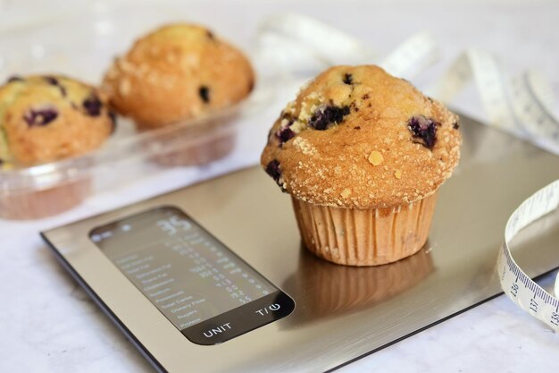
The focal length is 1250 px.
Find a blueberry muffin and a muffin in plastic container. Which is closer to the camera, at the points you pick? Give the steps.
Blueberry muffin: pixel (362, 164), depth ≈ 51.1 cm
Muffin in plastic container: pixel (183, 88), depth ≈ 65.6 cm
Comparison: 51.1 < 65.6
Closer: blueberry muffin
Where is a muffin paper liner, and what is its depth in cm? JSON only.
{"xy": [364, 232], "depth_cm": 53.2}
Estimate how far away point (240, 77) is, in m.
0.68
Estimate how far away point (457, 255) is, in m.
0.54
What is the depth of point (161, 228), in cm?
57.9
